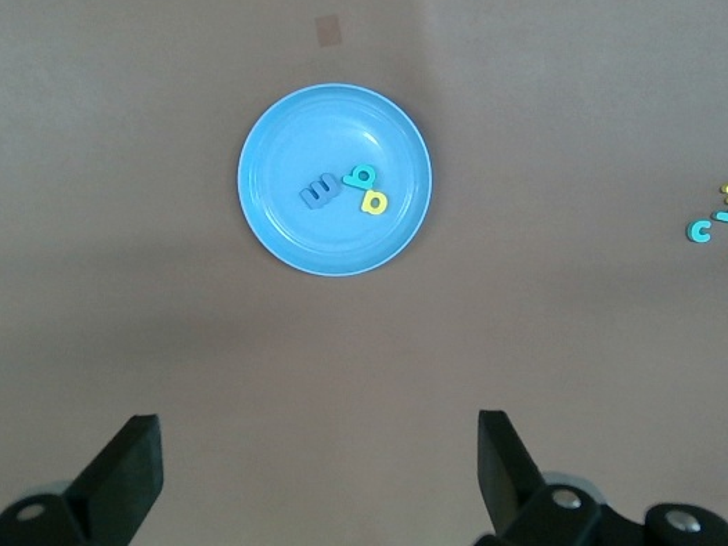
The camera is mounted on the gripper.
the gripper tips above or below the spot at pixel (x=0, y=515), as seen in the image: Above.
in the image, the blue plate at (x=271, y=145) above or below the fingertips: Above.
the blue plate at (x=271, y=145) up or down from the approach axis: Up.
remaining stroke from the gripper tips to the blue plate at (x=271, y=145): 40.3cm.
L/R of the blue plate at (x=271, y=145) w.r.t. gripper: Left.
